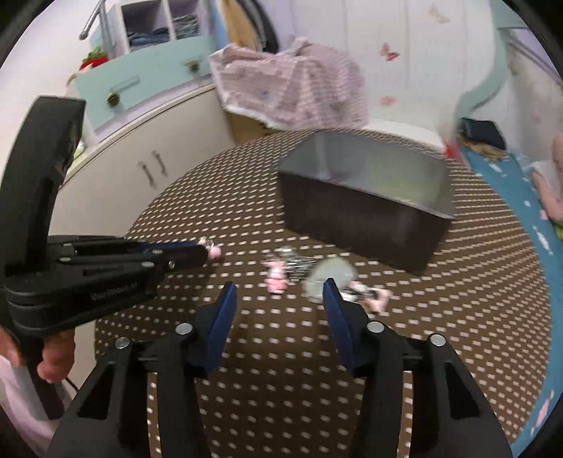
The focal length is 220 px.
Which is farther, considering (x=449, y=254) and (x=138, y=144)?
(x=138, y=144)

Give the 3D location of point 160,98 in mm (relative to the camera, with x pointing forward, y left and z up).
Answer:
(712, 510, 591)

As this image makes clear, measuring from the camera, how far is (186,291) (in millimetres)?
186

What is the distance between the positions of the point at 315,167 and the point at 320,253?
3.04 inches

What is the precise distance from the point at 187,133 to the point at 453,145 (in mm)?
1578

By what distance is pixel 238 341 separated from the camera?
15.0cm

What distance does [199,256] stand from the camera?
168 mm

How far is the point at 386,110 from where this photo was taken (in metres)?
1.197

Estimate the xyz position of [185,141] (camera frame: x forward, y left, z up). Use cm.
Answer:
(82.0, 39.4, 40.3)

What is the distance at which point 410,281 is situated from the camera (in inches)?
6.31

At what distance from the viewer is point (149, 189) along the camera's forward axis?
72.9 cm

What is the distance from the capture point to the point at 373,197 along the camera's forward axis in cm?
13.7

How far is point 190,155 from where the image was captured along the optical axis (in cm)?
86.7

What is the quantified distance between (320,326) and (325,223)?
3.34 inches

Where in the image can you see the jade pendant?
(329, 273)

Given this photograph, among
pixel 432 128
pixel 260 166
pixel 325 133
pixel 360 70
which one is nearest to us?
pixel 325 133

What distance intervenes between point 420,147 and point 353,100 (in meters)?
0.965

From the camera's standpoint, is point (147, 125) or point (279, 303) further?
point (147, 125)
